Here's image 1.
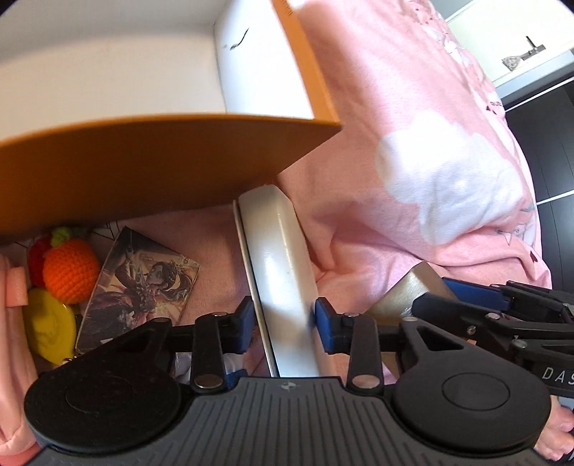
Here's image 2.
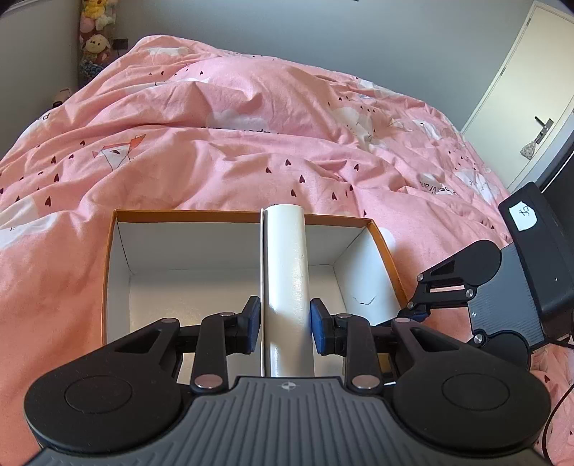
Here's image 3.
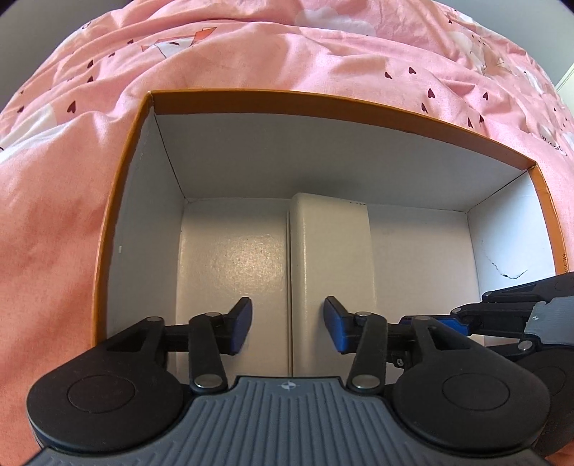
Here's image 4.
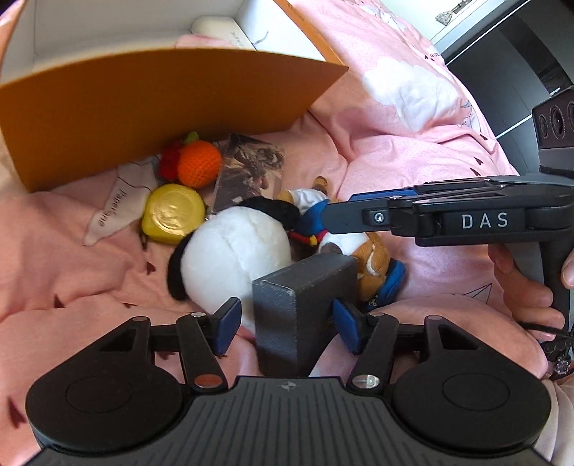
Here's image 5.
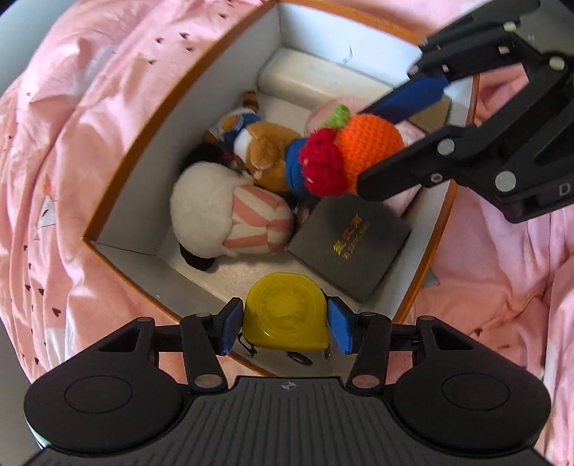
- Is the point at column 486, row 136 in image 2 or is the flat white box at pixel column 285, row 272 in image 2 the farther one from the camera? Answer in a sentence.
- Depth comparison of the point at column 486, row 136 in image 2 and the flat white box at pixel column 285, row 272 in image 2: the farther is the point at column 486, row 136 in image 2.
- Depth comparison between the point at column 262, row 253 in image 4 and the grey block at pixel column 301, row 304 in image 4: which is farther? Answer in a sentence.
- For the point at column 262, row 253 in image 4 versus the grey block at pixel column 301, row 304 in image 4, the deeper object is the point at column 262, row 253 in image 4.
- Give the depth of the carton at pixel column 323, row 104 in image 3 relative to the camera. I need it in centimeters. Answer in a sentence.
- The distance from the camera to the carton at pixel column 323, row 104 in image 3 is 12.3cm.
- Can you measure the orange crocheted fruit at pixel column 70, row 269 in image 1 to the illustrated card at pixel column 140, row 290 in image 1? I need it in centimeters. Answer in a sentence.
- The distance from the orange crocheted fruit at pixel column 70, row 269 in image 1 to the illustrated card at pixel column 140, row 290 in image 1 is 4.7cm.
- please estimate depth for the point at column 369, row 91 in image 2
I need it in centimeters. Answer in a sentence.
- The z-distance from the camera to the point at column 369, row 91 in image 2 is 96.3cm.
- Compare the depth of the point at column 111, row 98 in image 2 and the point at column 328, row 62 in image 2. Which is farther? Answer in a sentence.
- Comparing the point at column 328, row 62 in image 2 and the point at column 111, row 98 in image 2, the more distant object is the point at column 328, row 62 in image 2.
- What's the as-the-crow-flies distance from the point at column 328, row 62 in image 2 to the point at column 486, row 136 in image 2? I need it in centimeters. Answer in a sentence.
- Measured in 3D, the distance from the point at column 328, row 62 in image 2 to the point at column 486, row 136 in image 2 is 151.7cm.
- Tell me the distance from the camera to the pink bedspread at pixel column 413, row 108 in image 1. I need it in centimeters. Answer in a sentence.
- The distance from the camera to the pink bedspread at pixel column 413, row 108 in image 1 is 17.5cm.
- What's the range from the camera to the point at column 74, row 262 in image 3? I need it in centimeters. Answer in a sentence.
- The distance from the camera to the point at column 74, row 262 in image 3 comes out to 12.9cm.
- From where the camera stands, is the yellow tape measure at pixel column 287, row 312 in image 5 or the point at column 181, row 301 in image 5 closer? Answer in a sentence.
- Of the yellow tape measure at pixel column 287, row 312 in image 5 and the point at column 181, row 301 in image 5, the shallower in depth is the yellow tape measure at pixel column 287, row 312 in image 5.
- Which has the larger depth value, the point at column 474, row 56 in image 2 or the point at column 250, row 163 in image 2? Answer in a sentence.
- Of the point at column 474, row 56 in image 2 and the point at column 250, row 163 in image 2, the more remote from the camera is the point at column 474, row 56 in image 2.
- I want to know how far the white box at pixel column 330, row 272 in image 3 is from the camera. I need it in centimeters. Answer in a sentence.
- The white box at pixel column 330, row 272 in image 3 is at a depth of 16.9cm.
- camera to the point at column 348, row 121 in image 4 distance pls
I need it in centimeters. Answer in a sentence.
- The point at column 348, row 121 in image 4 lies at roughly 29.6cm from the camera.
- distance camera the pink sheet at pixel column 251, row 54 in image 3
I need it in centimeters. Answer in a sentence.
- The distance from the camera to the pink sheet at pixel column 251, row 54 in image 3 is 23.6cm.
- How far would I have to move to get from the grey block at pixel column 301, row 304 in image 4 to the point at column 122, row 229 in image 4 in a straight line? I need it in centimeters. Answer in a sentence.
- Measured point to point, the grey block at pixel column 301, row 304 in image 4 and the point at column 122, row 229 in image 4 are 14.7cm apart.
